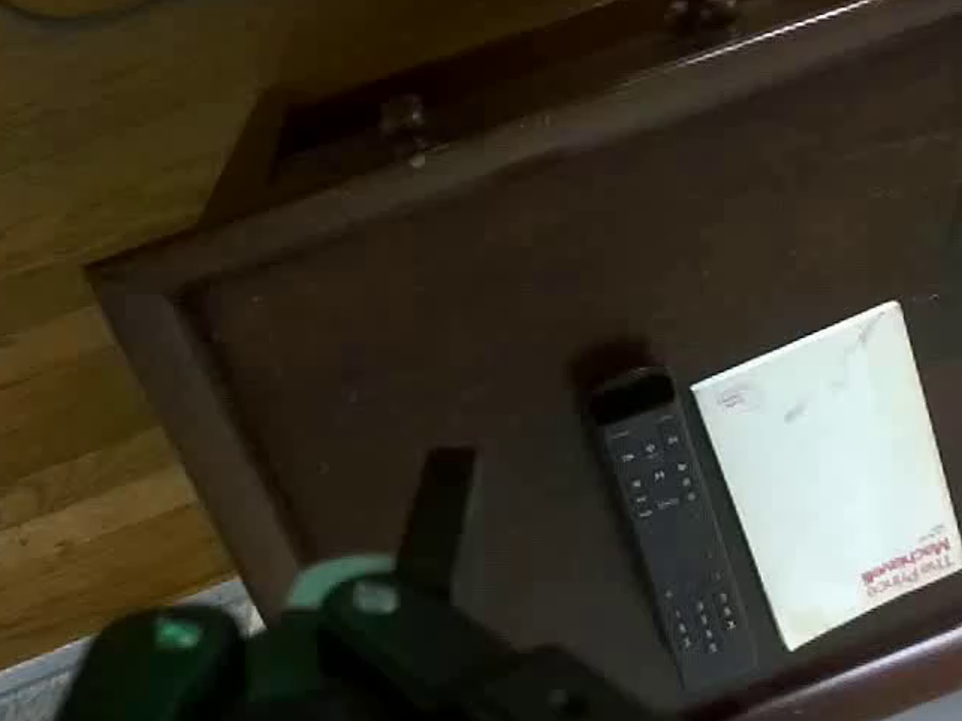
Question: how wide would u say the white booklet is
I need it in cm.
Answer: approx. 12.2 cm

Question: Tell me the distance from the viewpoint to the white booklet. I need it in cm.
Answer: approx. 61.9 cm

